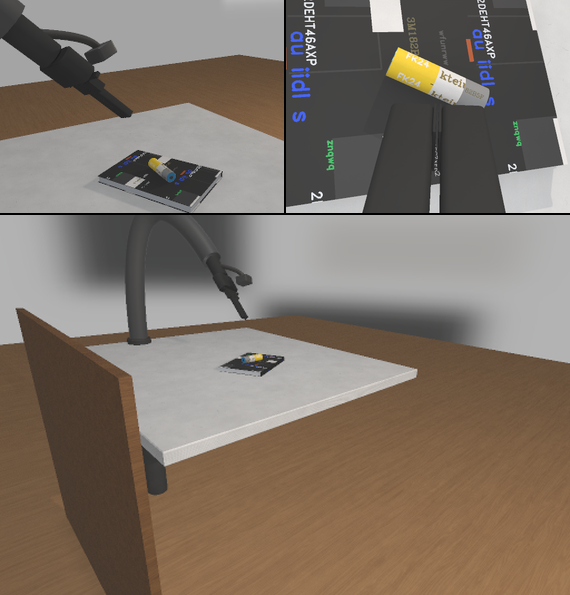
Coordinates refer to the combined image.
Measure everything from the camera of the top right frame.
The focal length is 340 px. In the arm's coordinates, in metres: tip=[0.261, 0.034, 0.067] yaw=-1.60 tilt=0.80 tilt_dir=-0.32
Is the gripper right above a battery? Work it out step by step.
Battery: pixel (436, 80)
Going straight down, the gripper lands at: (380, 155)
Error right in the image ≈ 0.031 m
Error up in the image ≈ 0.049 m
Image right, in the arm's axes = (cos(yaw), sin(yaw)) = (cos(-1.60), sin(-1.60)) = (-0.029, -1.000)
Image up, in the arm's axes = (-sin(yaw), cos(yaw)) = (1.000, -0.029)
Move = error right · image right + error up · image up = 0.031 · (-0.029, -1.000) + 0.049 · (1.000, -0.029) = (0.048, -0.032) m
Target = tip + move = (0.261, 0.034) + (0.048, -0.032) = (0.309, 0.002) m
Distance to move = √(0.048² + (-0.032)²) = 0.058 m
Lined up (within 0.02 m)? 0.058 ≥ 0.02, so no
